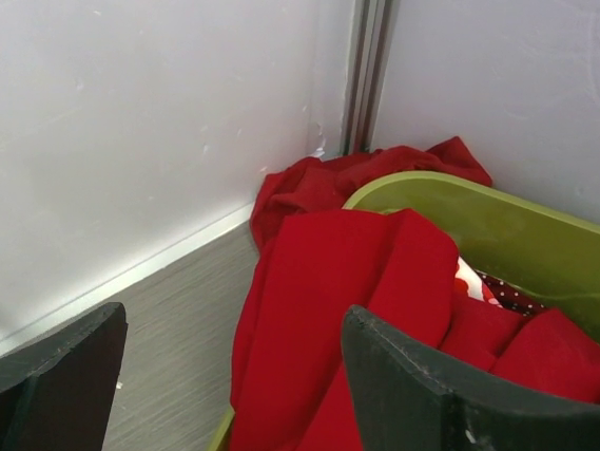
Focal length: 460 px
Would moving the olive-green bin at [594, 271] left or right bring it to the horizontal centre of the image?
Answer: Left.
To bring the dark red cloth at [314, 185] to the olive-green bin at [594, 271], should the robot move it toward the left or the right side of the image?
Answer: Right.
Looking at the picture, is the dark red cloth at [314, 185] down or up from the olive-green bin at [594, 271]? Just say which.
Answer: Up.
